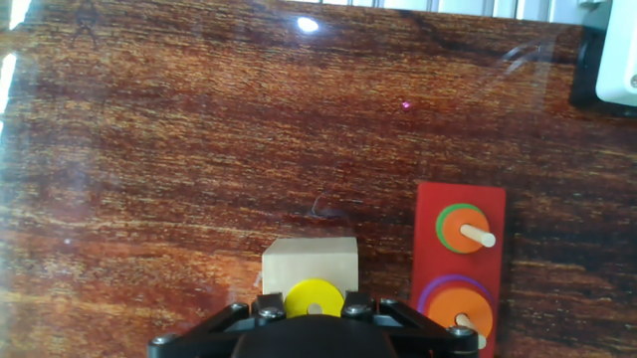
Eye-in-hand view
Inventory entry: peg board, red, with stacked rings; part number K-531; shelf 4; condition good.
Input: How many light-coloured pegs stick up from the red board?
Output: two
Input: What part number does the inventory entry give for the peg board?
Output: K-531
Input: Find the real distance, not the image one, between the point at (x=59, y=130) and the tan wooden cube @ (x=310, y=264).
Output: ~0.221m
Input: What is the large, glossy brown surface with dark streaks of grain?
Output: a wooden tabletop
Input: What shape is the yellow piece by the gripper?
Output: round
